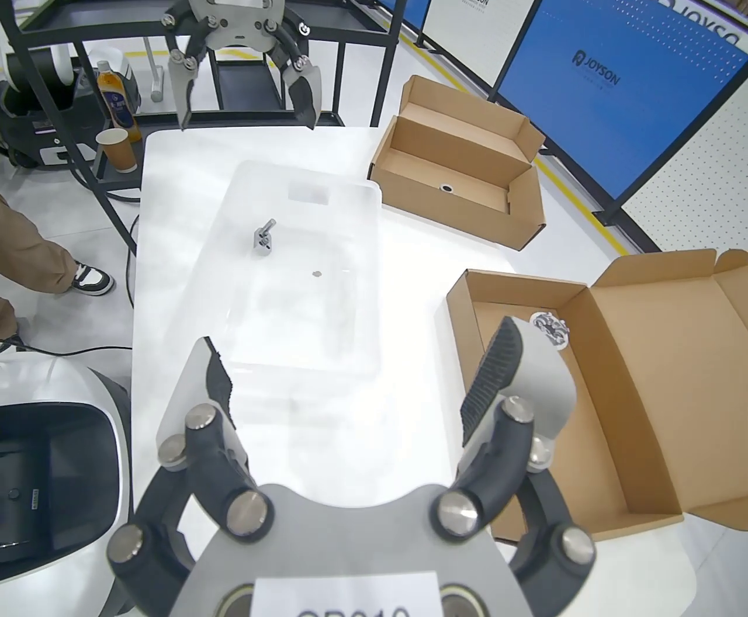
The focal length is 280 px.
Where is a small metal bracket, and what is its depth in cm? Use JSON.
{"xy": [265, 238], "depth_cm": 42.3}
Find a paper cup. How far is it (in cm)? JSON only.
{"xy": [115, 150], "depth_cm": 69.7}
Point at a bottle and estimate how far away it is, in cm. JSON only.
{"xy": [113, 99], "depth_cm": 71.7}
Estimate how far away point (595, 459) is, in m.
0.349
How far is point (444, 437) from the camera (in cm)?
33.6
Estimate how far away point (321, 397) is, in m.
0.332
